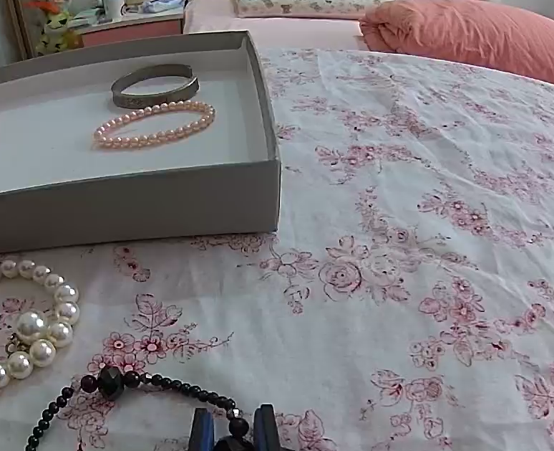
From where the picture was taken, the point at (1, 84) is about 0.31 meters away.
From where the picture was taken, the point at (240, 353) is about 0.14 meters away.
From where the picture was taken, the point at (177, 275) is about 0.17 meters away.
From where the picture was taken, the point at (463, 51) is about 0.98 meters away.
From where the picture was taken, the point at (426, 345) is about 0.14 meters away.
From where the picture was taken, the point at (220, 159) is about 0.23 meters away.
